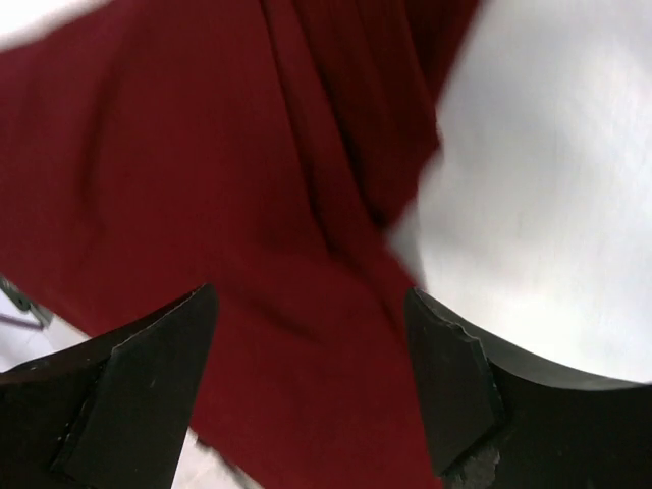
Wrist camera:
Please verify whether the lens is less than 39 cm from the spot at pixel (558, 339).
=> yes
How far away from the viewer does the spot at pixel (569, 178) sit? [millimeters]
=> 146 mm
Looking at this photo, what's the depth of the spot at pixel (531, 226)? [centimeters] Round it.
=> 16 cm
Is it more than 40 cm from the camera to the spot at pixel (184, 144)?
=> no
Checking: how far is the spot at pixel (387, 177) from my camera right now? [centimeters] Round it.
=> 17 cm
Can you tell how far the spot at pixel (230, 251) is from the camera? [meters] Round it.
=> 0.19 m
